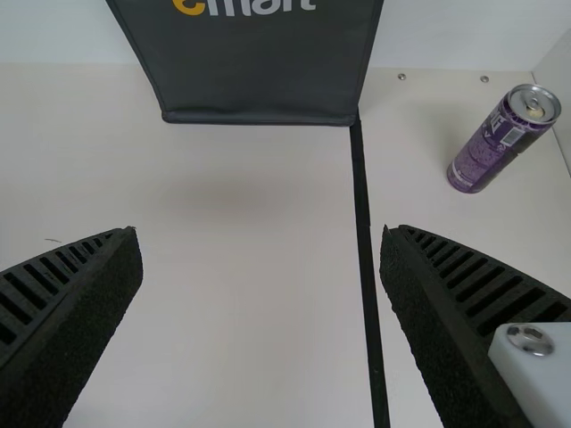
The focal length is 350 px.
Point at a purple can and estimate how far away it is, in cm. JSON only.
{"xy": [486, 156], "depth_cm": 42.2}
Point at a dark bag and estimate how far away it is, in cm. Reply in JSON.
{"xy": [260, 75], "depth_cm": 46.4}
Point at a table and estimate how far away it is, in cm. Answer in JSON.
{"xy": [251, 178], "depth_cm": 50.0}
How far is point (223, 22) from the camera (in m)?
0.394
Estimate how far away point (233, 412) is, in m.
0.375
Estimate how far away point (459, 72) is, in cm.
59.6
